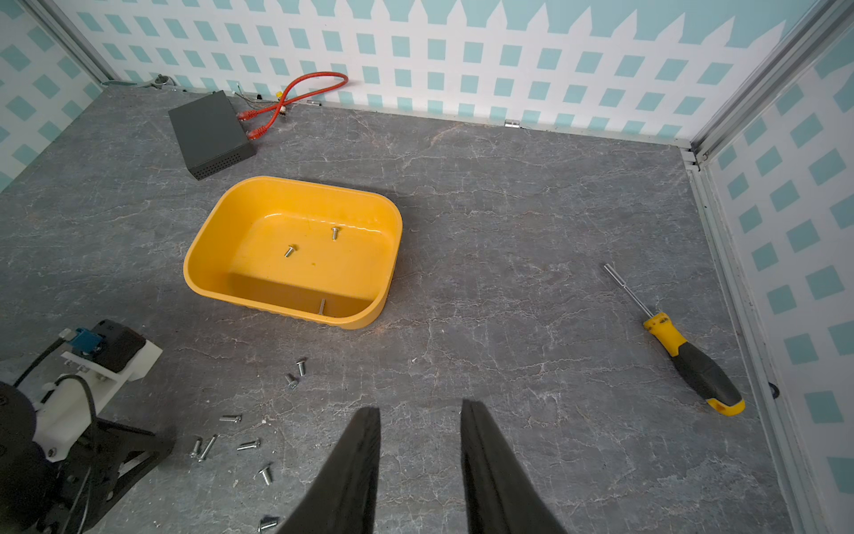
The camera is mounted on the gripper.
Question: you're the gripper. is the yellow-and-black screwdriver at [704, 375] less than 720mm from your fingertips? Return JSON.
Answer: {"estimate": true}

